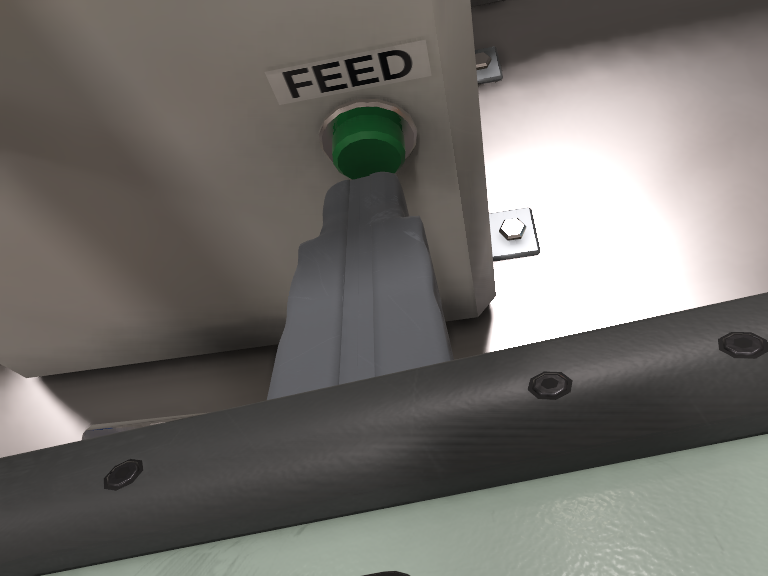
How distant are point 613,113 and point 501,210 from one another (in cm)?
9.1

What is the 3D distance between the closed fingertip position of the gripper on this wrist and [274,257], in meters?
0.073

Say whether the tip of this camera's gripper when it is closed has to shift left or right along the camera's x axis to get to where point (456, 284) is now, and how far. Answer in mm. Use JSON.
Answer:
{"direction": "right", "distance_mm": 35}

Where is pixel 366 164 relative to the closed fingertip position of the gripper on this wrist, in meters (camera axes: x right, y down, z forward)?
(-0.001, -0.015, 0.002)

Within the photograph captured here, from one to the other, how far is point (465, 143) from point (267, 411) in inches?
5.73

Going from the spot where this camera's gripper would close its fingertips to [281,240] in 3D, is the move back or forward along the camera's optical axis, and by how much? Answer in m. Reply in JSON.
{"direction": "forward", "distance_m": 0.051}

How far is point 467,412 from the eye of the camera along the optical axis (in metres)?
0.068

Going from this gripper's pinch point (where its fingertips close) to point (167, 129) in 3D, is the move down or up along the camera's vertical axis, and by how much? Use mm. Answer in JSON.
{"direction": "up", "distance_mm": 25}

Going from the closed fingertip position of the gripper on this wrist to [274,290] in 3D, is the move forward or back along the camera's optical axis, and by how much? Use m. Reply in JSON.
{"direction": "forward", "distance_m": 0.082}

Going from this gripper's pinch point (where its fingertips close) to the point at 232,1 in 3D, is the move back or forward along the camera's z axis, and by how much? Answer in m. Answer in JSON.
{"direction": "back", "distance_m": 0.034}

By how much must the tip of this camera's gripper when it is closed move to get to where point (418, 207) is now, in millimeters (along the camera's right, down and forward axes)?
(16, -7, 38)

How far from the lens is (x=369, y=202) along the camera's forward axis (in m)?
0.160

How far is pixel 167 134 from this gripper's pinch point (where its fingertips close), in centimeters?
6.6

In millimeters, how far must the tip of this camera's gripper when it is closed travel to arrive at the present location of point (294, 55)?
49

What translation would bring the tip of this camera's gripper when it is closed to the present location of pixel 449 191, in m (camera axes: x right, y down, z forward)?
(0.027, -0.012, 0.032)

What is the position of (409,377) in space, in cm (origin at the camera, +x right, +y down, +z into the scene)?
(0.3, 1.1, 7.6)

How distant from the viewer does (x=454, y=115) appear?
0.617 ft

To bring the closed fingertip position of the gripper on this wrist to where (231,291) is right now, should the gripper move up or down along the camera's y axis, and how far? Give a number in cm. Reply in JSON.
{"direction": "down", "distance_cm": 2.3}

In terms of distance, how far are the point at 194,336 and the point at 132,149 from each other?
0.128 metres

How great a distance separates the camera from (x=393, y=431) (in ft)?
0.224
